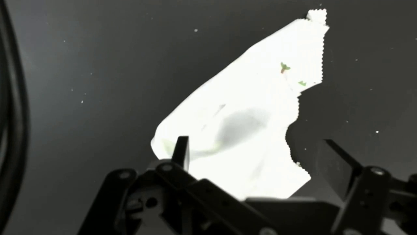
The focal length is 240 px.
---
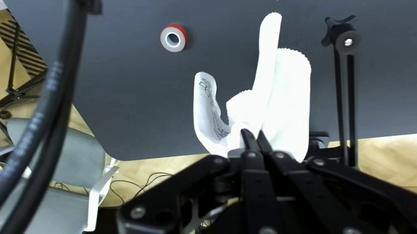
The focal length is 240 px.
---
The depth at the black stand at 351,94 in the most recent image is 31 centimetres.
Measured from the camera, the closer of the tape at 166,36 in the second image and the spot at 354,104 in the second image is the spot at 354,104 in the second image.
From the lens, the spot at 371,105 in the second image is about 56 centimetres away.
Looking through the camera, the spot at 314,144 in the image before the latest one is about 24 centimetres away.
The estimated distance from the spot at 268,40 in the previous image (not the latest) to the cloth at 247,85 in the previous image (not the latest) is 4 centimetres.
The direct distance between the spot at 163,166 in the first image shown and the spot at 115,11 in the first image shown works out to 14 centimetres.
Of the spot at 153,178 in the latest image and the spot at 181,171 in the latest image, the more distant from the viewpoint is the spot at 153,178 in the latest image.
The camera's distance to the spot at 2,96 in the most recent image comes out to 134 centimetres.
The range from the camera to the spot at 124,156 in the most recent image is 78 centimetres.
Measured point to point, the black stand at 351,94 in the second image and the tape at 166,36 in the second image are 35 centimetres apart.
